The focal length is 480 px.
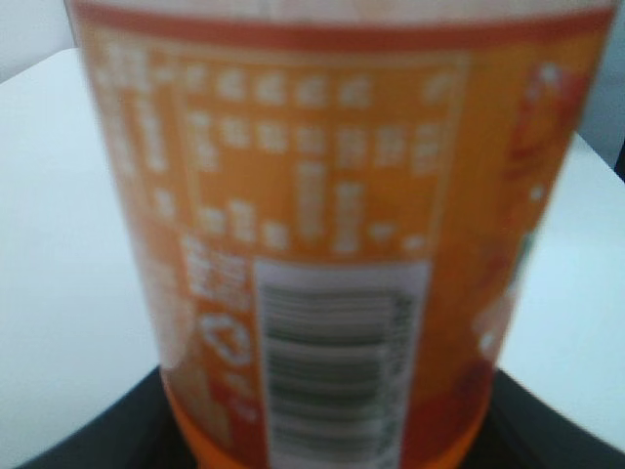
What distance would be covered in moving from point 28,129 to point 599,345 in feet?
1.363

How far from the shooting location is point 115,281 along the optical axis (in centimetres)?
25.0

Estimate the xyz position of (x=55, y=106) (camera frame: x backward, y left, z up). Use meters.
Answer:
(-0.427, 0.227, 0.098)

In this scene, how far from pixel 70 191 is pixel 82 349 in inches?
5.51

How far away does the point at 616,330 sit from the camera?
0.220 metres

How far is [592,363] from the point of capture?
0.669 ft

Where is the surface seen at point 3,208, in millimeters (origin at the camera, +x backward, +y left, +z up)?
(-301, 192, 6)

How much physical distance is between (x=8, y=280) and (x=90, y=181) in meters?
0.098

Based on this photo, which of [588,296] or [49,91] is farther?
[49,91]

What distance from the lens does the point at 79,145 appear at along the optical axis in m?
0.370

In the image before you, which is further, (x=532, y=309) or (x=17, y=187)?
(x=17, y=187)

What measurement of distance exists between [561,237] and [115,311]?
24.1cm

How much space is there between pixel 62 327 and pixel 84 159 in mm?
165

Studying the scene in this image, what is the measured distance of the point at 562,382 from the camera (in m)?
0.196

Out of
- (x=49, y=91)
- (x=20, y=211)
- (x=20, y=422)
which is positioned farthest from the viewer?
(x=49, y=91)

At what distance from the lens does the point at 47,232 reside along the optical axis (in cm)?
28.3

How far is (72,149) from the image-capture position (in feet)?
1.197

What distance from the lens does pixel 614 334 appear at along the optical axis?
0.715 ft

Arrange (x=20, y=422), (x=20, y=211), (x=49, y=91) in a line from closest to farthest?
(x=20, y=422) → (x=20, y=211) → (x=49, y=91)

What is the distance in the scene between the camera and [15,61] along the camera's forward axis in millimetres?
505

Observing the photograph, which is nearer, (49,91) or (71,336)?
(71,336)

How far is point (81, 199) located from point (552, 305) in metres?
0.280

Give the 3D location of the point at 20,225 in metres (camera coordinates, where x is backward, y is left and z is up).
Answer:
(-0.289, 0.174, -0.004)
